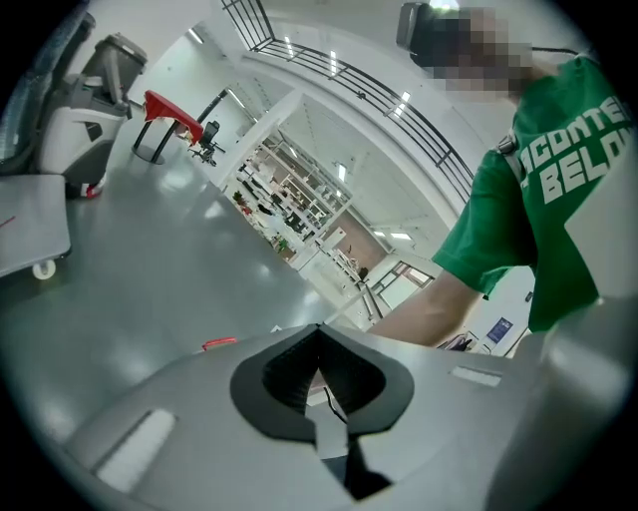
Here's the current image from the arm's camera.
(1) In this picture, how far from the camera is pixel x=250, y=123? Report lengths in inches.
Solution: about 179.3 in
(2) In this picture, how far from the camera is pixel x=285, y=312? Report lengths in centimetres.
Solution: about 153.6 cm
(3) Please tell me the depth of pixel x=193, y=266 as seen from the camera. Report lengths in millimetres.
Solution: about 1008 mm
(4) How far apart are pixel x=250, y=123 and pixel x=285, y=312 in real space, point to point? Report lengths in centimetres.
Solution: about 678.2 cm
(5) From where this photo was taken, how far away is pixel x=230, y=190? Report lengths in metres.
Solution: about 2.708 m
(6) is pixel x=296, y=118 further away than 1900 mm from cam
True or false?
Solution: true
